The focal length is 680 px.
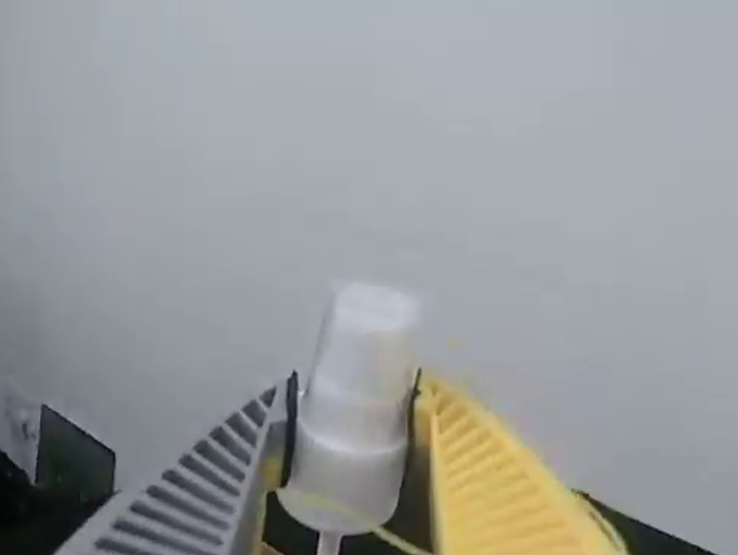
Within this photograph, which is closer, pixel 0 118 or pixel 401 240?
pixel 401 240

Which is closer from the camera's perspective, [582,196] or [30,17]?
[582,196]

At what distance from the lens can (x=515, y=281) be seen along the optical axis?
71.6 centimetres

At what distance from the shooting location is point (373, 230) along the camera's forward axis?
81.9 cm

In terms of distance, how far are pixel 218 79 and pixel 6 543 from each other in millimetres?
637

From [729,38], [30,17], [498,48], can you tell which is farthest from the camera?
[30,17]

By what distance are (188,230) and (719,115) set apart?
0.729 metres

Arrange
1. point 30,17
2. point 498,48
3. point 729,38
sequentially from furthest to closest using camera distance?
point 30,17, point 498,48, point 729,38

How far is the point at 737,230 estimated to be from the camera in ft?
1.917

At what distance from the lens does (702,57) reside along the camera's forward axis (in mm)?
582

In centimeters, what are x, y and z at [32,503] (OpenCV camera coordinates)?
(-71.4, 47.8, 145.9)

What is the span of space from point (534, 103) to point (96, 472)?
1071 mm

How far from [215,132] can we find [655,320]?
634 millimetres

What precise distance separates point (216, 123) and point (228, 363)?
0.349 meters

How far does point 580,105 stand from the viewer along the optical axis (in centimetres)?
64.8

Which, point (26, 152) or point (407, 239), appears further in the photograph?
point (26, 152)

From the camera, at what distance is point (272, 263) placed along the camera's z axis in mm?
930

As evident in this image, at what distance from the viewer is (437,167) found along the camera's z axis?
75.2cm

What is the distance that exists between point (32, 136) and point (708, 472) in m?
1.201

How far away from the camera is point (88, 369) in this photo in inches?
48.84

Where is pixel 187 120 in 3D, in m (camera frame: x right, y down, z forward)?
(-0.265, -0.230, 0.992)

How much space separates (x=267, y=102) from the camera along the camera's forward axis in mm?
892

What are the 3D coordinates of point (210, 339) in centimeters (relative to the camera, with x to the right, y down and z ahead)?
(-23.8, 9.3, 102.7)
